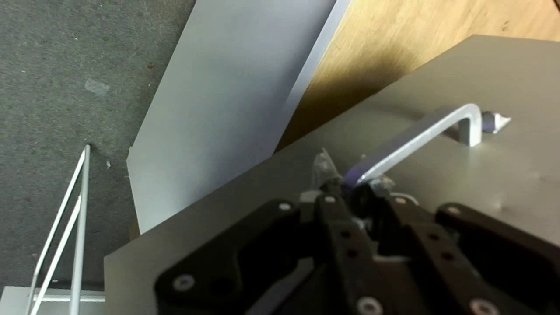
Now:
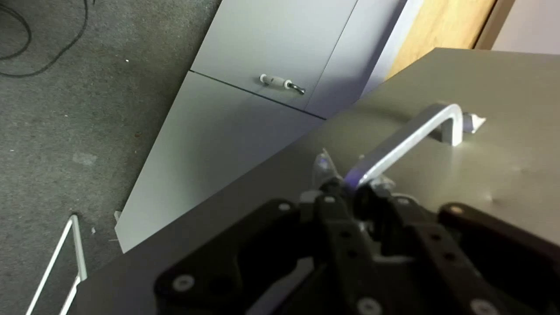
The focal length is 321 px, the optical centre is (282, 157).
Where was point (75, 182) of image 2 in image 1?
[88, 112]
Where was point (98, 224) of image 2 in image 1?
[113, 158]
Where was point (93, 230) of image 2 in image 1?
[109, 164]
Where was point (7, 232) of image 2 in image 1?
[24, 157]
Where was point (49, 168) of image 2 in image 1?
[61, 94]
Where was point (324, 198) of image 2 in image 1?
on the gripper
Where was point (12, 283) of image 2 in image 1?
[32, 209]
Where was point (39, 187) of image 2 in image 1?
[52, 113]
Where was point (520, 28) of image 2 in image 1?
out of view
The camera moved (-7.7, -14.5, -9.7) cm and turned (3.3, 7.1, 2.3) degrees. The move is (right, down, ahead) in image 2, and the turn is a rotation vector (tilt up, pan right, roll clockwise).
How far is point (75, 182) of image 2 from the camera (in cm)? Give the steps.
Match in image 1: (88, 112)
Lens distortion: small
Without the rotation = (88, 112) rotated by (-3.3, -7.1, -2.3) degrees = (29, 137)
Disparity in x = 29 - 75 = -46 px
Pixels from centre = 29 - 282 = -253 px
Depth = (focal length * move right - pixels from centre * move ahead) / disparity = (321 * (-7.7) - (-253) * (-9.7)) / (-46) = (-2471.7 - 2454.1) / (-46) = -4925.8 / (-46) = 107.1 cm
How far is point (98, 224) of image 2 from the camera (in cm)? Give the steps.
Match in image 1: (113, 158)
Lens distortion: small
Without the rotation = (113, 158) rotated by (-3.3, -7.1, -2.3) degrees = (58, 186)
Disparity in x = 58 - 98 = -40 px
Pixels from centre = 58 - 282 = -224 px
Depth = (focal length * move right - pixels from centre * move ahead) / disparity = (321 * (-7.7) - (-224) * (-9.7)) / (-40) = (-2471.7 - 2172.8) / (-40) = -4644.5 / (-40) = 116.1 cm
